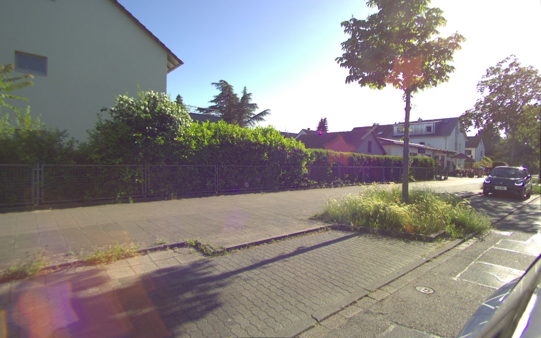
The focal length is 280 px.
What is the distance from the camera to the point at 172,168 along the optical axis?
10.1 metres

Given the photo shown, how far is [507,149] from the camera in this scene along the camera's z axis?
256 feet

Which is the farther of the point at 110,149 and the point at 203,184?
the point at 203,184

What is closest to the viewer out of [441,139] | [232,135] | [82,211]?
[82,211]

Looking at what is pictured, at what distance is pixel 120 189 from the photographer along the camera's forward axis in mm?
7973

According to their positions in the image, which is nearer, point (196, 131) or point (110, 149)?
point (110, 149)

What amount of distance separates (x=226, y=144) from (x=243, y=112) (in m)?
41.8

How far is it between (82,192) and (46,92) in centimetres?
559

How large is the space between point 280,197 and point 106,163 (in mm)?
5419

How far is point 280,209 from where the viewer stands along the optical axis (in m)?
7.67

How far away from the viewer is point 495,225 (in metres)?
7.36

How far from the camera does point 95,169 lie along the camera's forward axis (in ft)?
26.4

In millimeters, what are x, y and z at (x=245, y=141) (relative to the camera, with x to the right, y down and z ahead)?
(-829, -900, 10830)

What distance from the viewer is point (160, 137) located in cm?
858

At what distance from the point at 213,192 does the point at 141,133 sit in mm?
3051

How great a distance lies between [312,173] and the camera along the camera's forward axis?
13.8 metres

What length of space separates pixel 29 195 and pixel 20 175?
0.50 metres

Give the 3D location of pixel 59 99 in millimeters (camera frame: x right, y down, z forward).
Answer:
(-8009, -2458, 10828)

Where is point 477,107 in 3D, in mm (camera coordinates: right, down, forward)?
(14180, -3767, 18820)

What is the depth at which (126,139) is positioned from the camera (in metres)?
8.19

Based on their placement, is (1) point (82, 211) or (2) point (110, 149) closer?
(1) point (82, 211)

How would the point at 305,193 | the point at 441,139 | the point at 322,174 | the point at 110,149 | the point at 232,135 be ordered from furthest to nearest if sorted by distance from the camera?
1. the point at 441,139
2. the point at 322,174
3. the point at 305,193
4. the point at 232,135
5. the point at 110,149

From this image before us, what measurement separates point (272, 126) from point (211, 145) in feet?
11.7
